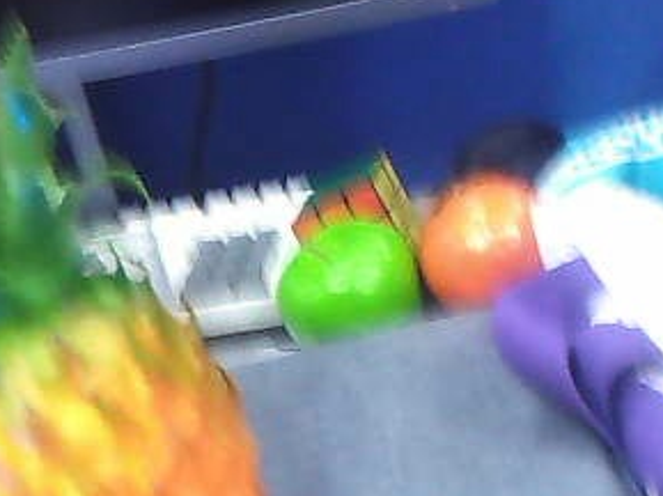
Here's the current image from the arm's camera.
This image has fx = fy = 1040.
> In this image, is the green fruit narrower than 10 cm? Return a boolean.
true
